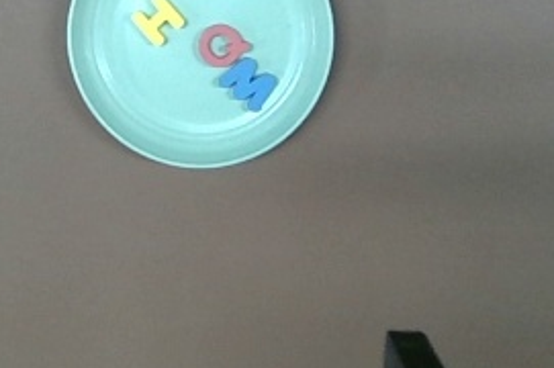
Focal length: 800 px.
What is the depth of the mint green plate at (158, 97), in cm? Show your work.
True size: about 19.8 cm
Edges: (68, 35), (332, 35)
Size in pixels = 332 - 68 = 264 px
Depth = focal length * true size / size in pixels = 800 * 19.8 / 264 = 60.0 cm
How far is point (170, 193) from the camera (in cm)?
63.8
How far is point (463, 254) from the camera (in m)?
0.639
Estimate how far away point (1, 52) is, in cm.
62.5
